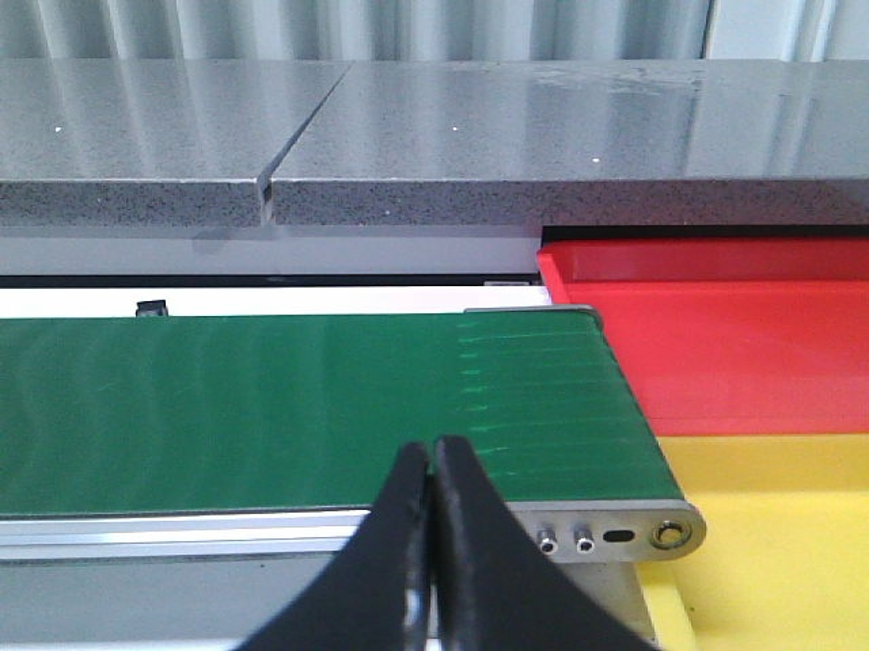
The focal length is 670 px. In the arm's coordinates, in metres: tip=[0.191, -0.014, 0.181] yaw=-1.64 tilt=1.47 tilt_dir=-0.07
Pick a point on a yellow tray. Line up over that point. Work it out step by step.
Yellow tray: pixel (775, 541)
Going straight down, the gripper lands: below the image
Offset right in the image ≈ 0.160 m
Offset up in the image ≈ 0.150 m
Image right, in the arm's axes = (cos(yaw), sin(yaw)) = (cos(-1.64), sin(-1.64)) = (-0.069, -0.998)
Image up, in the arm's axes = (-sin(yaw), cos(yaw)) = (0.998, -0.069)
Move = offset right × image right + offset up × image up = 0.160 × (-0.069, -0.998) + 0.150 × (0.998, -0.069) = (0.139, -0.170) m
New position = tip + move = (0.191, -0.014) + (0.139, -0.170) = (0.330, -0.184) m
Length of the move = √(0.139² + (-0.170)²) = 0.220 m
Lined up to begin with (within 0.02 m)? 0.220 ≥ 0.02, so no
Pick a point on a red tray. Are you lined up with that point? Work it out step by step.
Red tray: pixel (733, 339)
Going straight down, the gripper lands: below the image
Offset right in the image ≈ 0.211 m
Offset up in the image ≈ 0.335 m
Image right, in the arm's axes = (cos(yaw), sin(yaw)) = (cos(-1.64), sin(-1.64)) = (-0.069, -0.998)
Image up, in the arm's axes = (-sin(yaw), cos(yaw)) = (0.998, -0.069)
Move = offset right × image right + offset up × image up = 0.211 × (-0.069, -0.998) + 0.335 × (0.998, -0.069) = (0.320, -0.234) m
New position = tip + move = (0.191, -0.014) + (0.320, -0.234) = (0.511, -0.248) m
Length of the move = √(0.320² + (-0.234)²) = 0.396 m
Lined up (within 0.02 m)? 0.396 ≥ 0.02, so no
